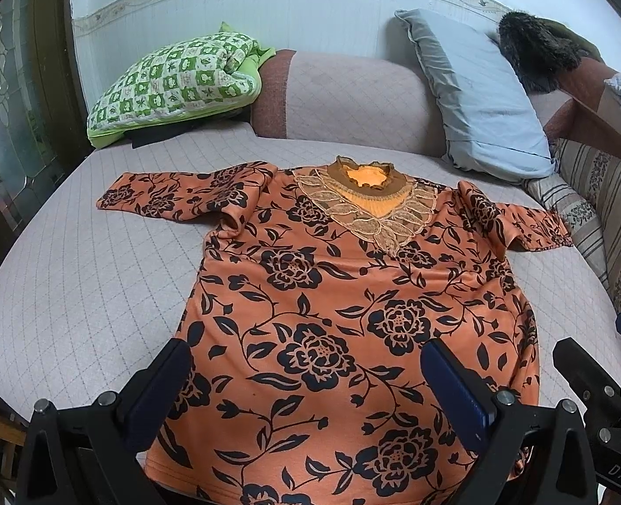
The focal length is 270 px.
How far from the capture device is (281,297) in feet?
0.97

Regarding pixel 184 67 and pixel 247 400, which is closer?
pixel 247 400

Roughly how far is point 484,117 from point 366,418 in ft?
2.12

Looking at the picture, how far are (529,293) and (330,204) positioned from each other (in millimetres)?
359

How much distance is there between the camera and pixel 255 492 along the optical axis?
6.27 inches

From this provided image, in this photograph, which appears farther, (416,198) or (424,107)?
(424,107)

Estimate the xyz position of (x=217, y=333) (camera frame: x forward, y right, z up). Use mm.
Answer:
(260, -95, -83)

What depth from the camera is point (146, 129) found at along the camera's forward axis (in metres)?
0.57

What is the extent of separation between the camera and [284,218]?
15.69 inches

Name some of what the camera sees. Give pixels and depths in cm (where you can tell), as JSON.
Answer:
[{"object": "dark furry garment", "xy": [538, 45]}, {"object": "pale blue pillow", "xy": [476, 93], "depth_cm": 47.7}, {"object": "green checked folded quilt", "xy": [174, 84], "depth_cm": 48.5}]

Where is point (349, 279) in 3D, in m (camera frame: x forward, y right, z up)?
(0.321, 0.047, -0.032)

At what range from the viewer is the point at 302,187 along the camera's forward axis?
1.495ft

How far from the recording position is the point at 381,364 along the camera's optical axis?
0.25 meters

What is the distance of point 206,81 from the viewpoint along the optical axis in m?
0.48

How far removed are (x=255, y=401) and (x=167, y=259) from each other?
0.747 feet

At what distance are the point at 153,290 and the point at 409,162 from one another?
0.57 m

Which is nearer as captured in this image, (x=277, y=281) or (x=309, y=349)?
(x=309, y=349)

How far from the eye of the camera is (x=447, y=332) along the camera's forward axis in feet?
0.89
